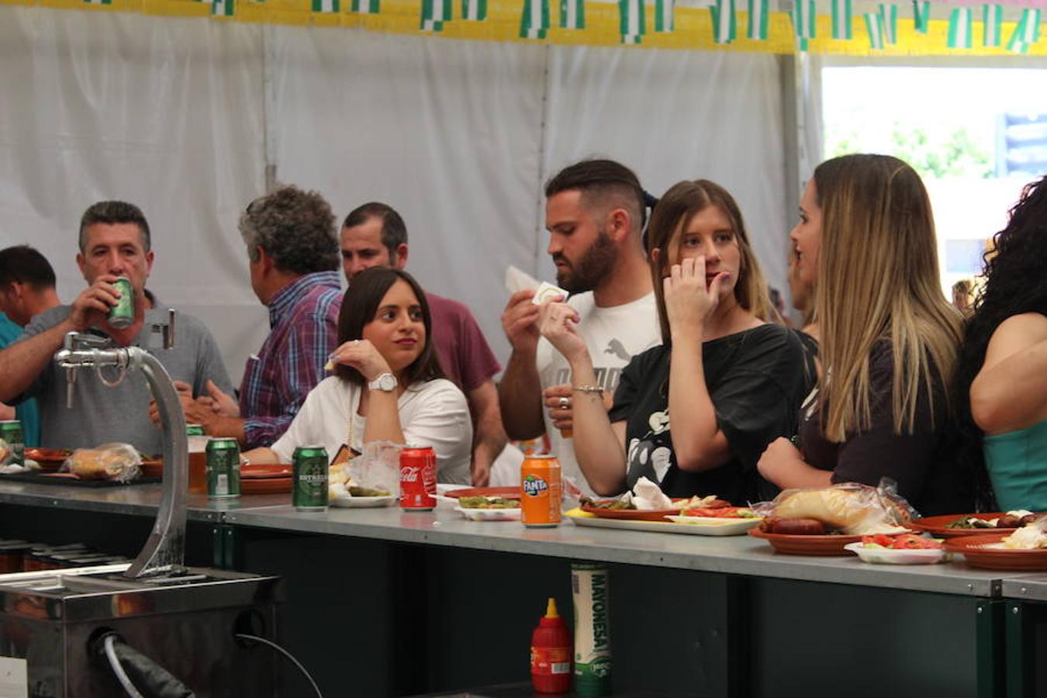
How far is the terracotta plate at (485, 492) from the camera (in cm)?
612.2
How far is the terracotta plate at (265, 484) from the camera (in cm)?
690.1
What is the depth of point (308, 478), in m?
6.090
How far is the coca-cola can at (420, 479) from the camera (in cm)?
596.8
